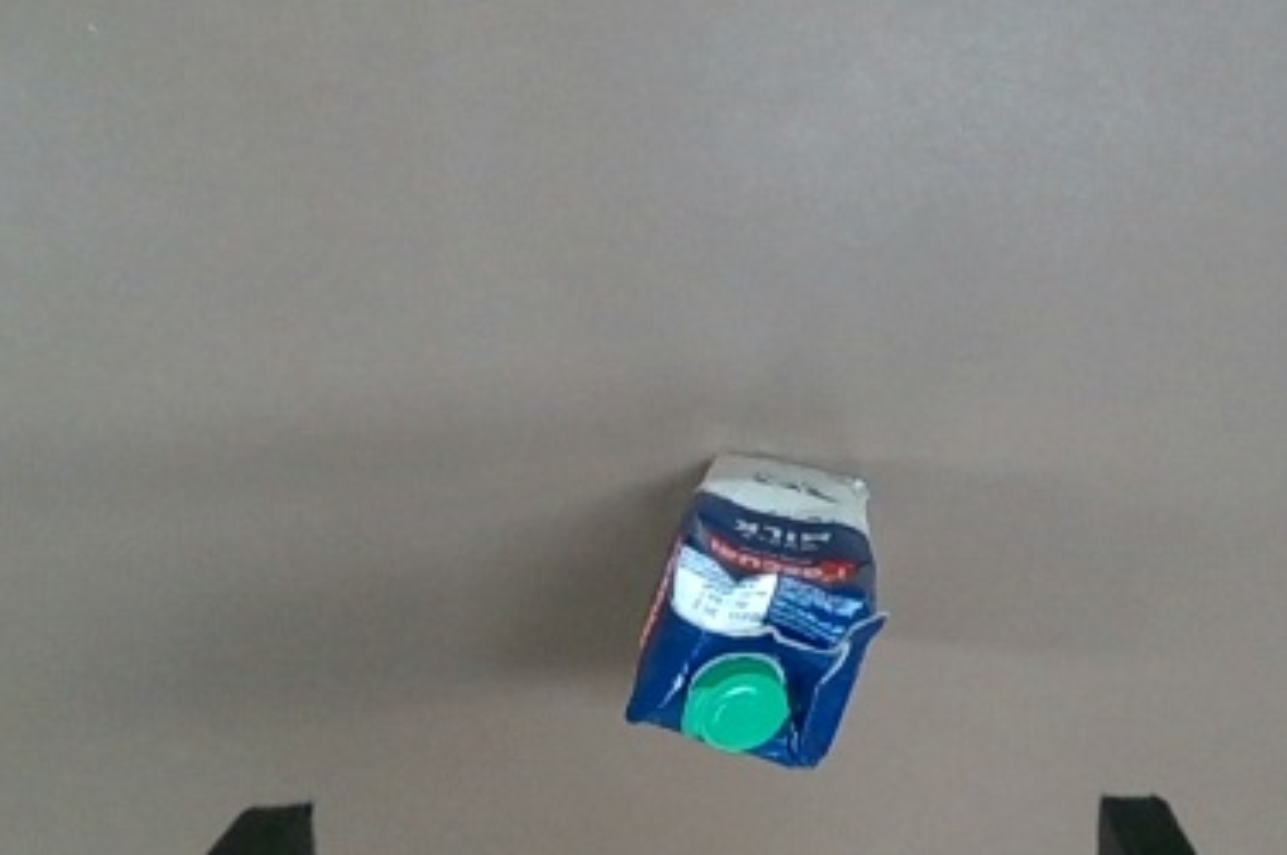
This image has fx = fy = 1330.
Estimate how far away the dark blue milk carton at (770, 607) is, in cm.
43.3
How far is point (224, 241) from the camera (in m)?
0.61
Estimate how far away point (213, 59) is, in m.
0.60
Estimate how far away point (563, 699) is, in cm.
63.2
